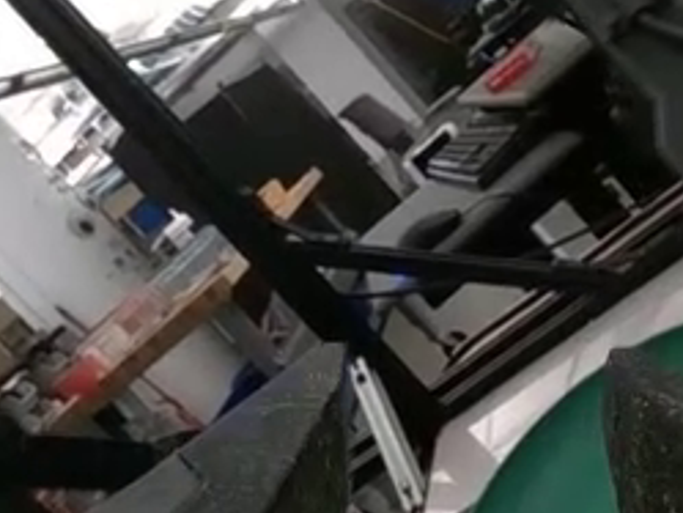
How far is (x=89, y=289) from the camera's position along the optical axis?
4.161 meters

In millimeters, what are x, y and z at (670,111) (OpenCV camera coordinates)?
(137, -60, 359)

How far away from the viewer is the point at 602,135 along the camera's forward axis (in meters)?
1.180

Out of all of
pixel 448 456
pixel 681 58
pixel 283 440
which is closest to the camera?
pixel 283 440

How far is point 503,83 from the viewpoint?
1.336m

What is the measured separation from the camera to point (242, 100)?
4551 millimetres

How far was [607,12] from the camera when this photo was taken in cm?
39.2

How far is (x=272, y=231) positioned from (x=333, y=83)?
4167 millimetres

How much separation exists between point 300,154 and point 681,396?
4.392 m

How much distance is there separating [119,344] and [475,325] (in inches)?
71.50

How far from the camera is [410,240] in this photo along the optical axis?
1285 millimetres

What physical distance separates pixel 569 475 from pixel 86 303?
3.767 meters

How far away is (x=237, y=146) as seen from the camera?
4445 millimetres

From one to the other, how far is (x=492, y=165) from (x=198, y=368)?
2.122 m

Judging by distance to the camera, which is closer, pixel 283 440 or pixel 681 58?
pixel 283 440

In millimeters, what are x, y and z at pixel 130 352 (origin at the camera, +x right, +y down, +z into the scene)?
(-596, 272, 2585)

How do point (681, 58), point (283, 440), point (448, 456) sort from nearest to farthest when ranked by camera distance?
point (283, 440), point (681, 58), point (448, 456)

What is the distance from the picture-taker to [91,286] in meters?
4.170

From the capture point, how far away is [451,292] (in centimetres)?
125.6

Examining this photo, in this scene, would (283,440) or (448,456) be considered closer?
(283,440)

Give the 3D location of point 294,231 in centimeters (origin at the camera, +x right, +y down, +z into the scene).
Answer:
(-4.4, -2.4, 87.5)

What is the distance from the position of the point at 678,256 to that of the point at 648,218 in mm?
101
